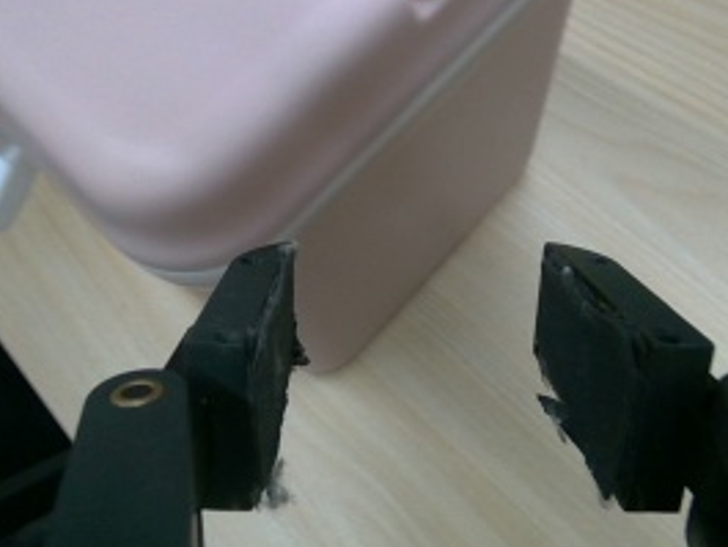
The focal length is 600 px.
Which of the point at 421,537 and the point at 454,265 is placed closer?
the point at 421,537

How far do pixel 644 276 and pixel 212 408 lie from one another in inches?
8.44

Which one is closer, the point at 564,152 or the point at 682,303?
the point at 682,303

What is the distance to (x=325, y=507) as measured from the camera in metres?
0.23

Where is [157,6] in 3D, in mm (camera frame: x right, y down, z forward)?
(-47, -61, 133)

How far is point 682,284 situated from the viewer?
0.781 feet

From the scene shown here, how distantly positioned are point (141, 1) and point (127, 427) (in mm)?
110

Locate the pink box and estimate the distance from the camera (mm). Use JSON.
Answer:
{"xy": [237, 89], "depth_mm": 119}

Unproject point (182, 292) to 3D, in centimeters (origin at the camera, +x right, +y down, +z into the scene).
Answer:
(-8.1, 0.8, 26.7)

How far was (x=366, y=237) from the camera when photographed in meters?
0.17

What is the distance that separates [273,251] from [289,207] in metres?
0.02

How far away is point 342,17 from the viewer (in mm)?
120

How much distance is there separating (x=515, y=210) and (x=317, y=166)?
0.15 metres

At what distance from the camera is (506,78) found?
174 millimetres

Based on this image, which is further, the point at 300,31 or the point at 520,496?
the point at 520,496

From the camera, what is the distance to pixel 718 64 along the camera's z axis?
10.68 inches

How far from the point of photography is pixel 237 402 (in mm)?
73

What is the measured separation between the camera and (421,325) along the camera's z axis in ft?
0.81
